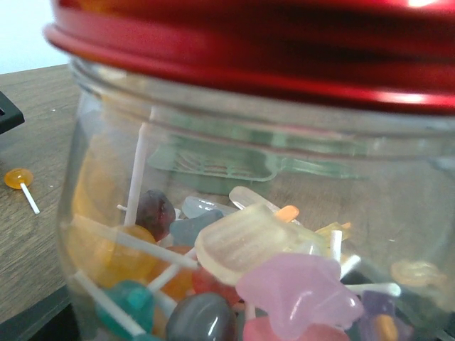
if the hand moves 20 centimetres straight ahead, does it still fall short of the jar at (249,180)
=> no
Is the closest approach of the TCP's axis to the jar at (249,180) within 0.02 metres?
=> no
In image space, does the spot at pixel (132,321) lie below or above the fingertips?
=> below
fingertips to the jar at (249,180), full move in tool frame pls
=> right 1.5 centimetres, down 3.3 centimetres, forward 13.8 centimetres
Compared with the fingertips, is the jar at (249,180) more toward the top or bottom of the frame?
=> top
